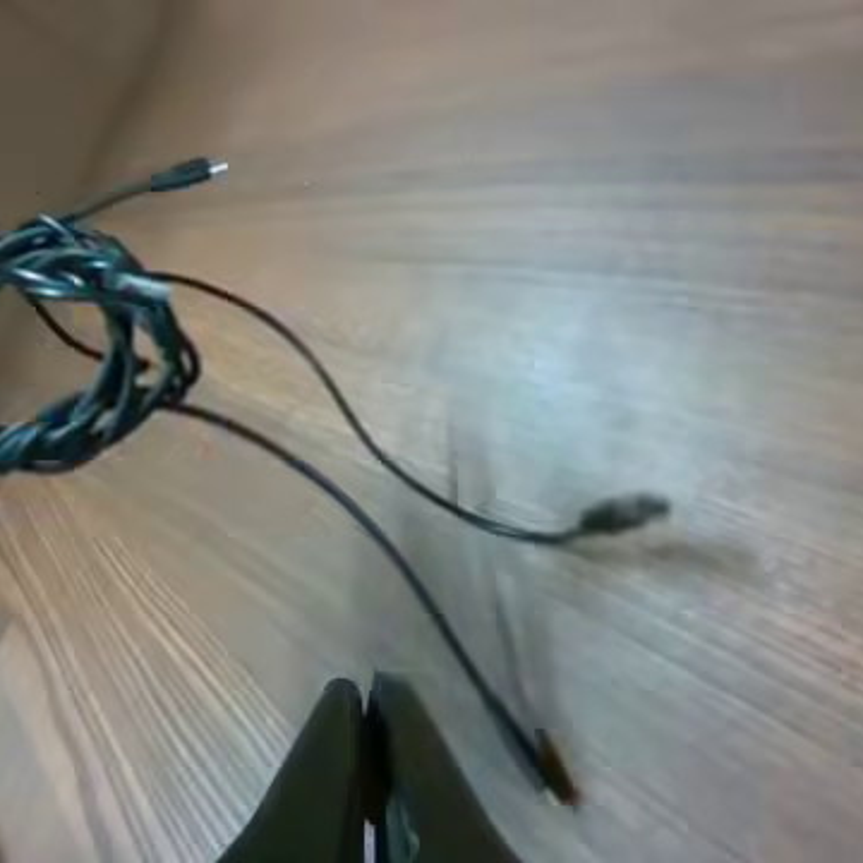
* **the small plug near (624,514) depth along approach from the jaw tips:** 16.5 centimetres
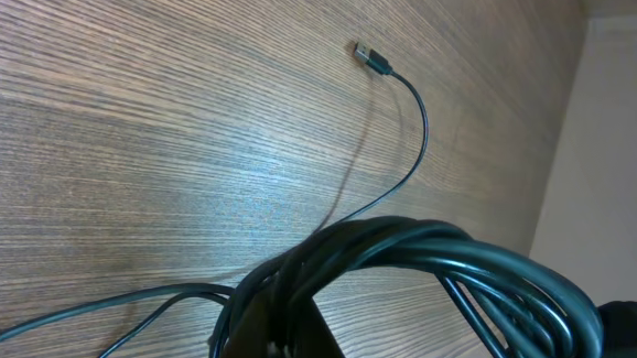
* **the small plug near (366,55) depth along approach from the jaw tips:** 22.8 centimetres
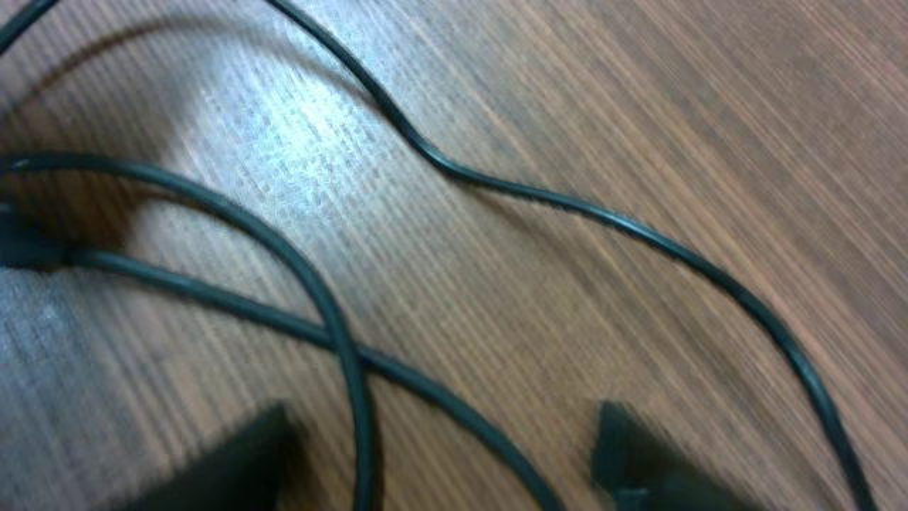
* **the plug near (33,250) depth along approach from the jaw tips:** 2.2 centimetres
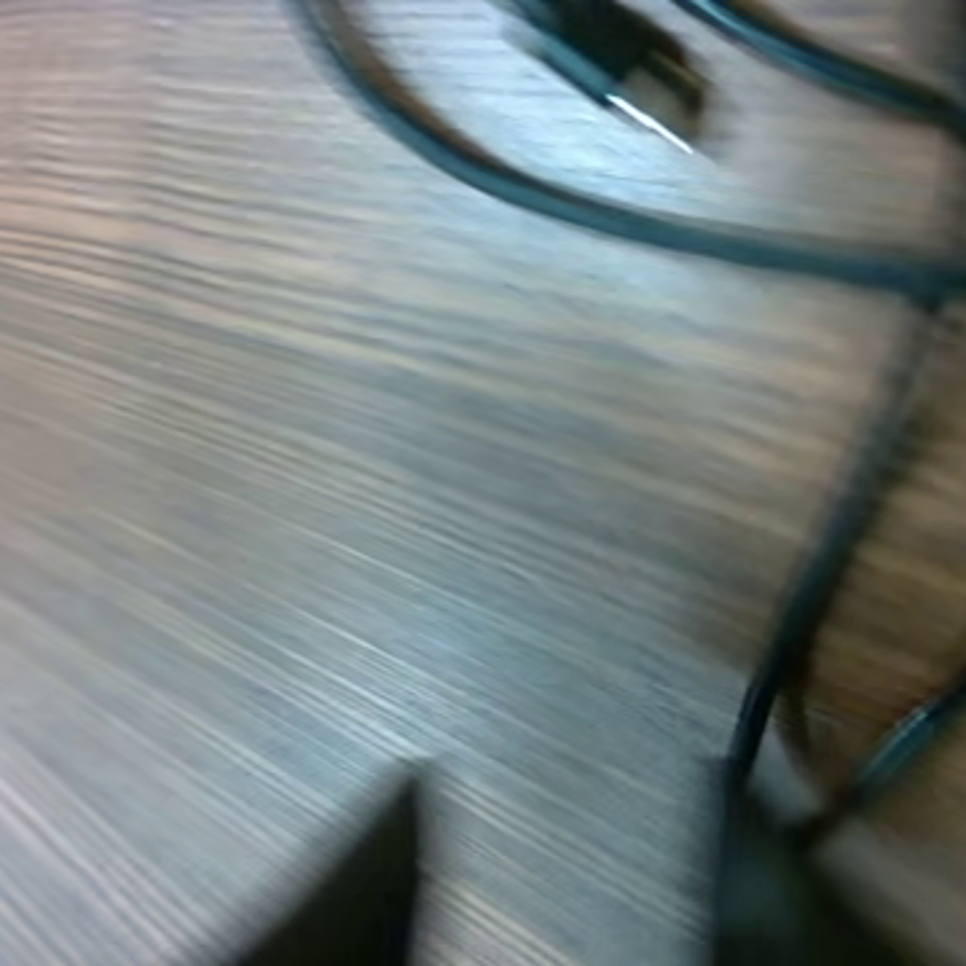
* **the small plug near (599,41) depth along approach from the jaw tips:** 4.6 centimetres
